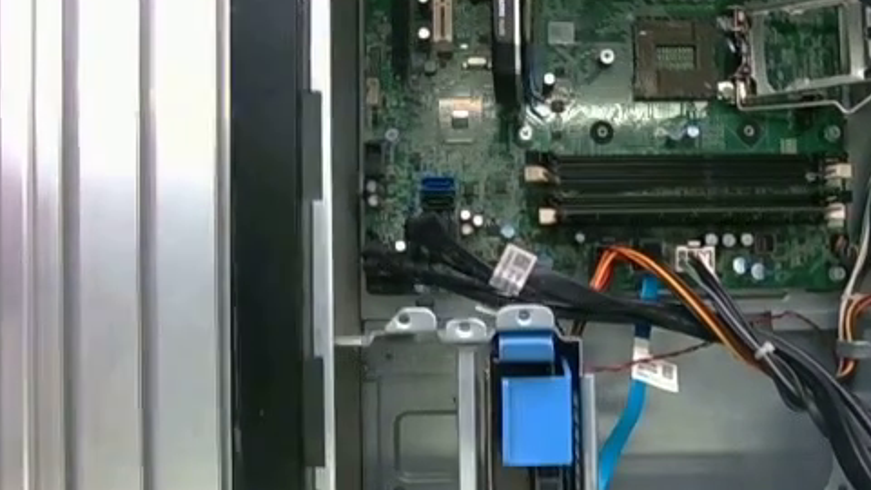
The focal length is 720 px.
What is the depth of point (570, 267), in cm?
35.8
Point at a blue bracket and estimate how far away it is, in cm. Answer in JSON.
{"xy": [534, 400], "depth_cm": 21.7}
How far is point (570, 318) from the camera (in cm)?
30.6
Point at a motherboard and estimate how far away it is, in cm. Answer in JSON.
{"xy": [554, 60], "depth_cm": 36.4}
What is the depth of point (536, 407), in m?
0.217
